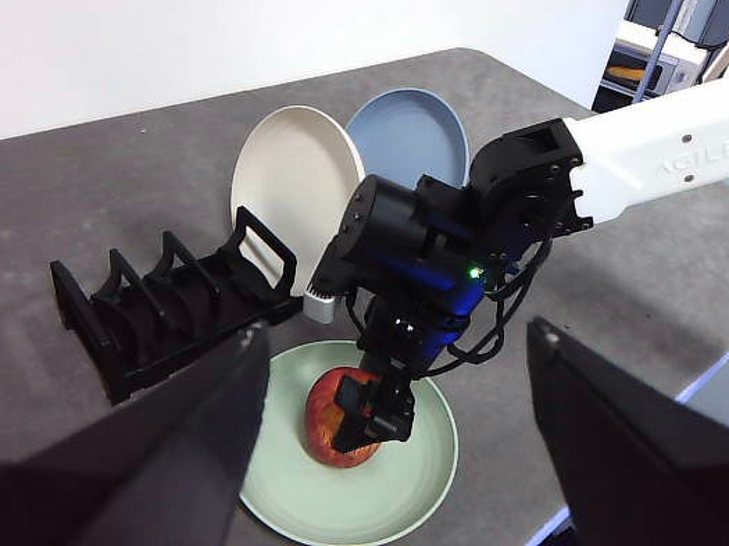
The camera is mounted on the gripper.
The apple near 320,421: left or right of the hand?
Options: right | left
left
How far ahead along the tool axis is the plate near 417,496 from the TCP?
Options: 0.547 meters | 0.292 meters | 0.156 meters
0.292 meters
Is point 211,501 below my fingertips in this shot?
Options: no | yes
yes
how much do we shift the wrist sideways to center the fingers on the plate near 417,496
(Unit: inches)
0.6 inches to the right
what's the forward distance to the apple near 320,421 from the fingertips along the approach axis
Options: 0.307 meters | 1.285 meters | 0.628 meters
0.307 meters
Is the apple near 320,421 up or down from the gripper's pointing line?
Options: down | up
down
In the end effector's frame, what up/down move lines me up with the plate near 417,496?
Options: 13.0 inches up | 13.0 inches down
13.0 inches down
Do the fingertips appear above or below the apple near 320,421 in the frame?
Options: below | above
above
